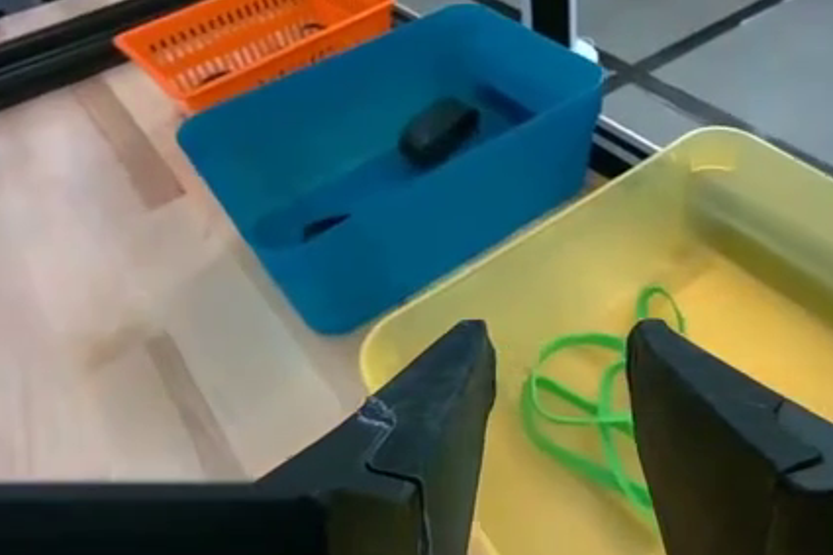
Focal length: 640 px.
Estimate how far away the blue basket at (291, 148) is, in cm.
34.3
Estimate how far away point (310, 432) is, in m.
0.260
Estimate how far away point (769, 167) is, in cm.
26.1
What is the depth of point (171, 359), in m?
0.291
